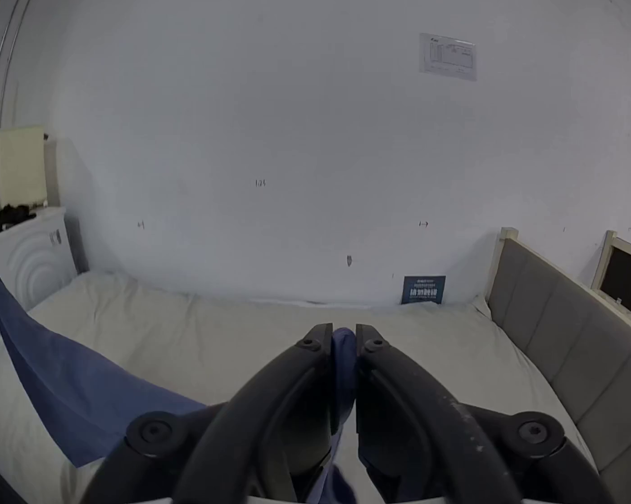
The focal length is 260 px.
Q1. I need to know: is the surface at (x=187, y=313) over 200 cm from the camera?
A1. no

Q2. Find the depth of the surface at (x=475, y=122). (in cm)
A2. 71.3 cm

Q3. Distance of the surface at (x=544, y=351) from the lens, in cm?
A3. 48.2 cm

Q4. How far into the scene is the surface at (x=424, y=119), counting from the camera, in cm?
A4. 74.2 cm

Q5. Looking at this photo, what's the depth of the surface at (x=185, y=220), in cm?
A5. 100.8 cm

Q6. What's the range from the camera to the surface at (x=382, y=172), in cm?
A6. 83.6 cm

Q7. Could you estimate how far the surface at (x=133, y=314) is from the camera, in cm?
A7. 83.4 cm

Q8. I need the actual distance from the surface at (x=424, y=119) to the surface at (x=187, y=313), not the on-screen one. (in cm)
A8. 112.5 cm

